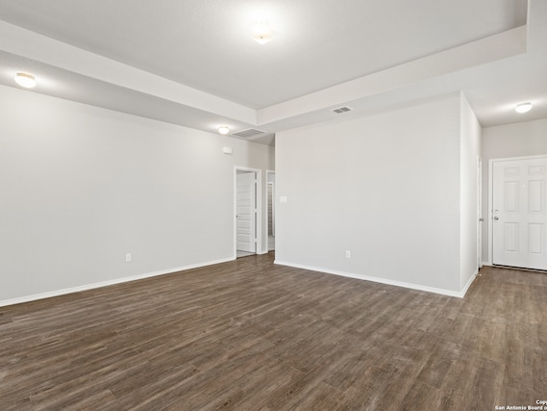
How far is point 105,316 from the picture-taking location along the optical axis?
127 inches

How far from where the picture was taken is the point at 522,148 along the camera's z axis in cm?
539

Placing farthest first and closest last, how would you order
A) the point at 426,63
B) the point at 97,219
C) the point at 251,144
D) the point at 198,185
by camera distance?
the point at 251,144, the point at 198,185, the point at 97,219, the point at 426,63

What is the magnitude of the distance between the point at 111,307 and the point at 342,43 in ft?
13.5

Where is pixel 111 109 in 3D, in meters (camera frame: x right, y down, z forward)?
(-2.56, -1.51, 4.46)

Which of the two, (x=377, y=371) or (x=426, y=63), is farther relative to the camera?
(x=426, y=63)

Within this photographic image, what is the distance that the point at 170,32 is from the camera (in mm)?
2904

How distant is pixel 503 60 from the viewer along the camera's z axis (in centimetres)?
301

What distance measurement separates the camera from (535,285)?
14.5 ft

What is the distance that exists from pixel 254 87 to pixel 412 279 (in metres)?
3.73

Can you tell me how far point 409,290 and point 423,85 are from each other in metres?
2.80

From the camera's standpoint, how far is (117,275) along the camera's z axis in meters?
4.56

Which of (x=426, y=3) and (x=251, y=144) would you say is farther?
(x=251, y=144)

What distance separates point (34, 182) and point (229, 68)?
3005 millimetres

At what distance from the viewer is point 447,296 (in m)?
3.88

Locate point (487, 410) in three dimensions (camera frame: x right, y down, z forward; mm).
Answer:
(1312, 1255, 1772)

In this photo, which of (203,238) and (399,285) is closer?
(399,285)

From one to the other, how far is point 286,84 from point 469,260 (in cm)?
388

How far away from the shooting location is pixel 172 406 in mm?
1789

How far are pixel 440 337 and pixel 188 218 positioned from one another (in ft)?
14.6

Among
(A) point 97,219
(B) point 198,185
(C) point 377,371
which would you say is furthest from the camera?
(B) point 198,185

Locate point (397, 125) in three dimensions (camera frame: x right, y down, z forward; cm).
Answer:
(189, -122, 440)

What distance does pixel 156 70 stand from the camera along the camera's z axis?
375cm
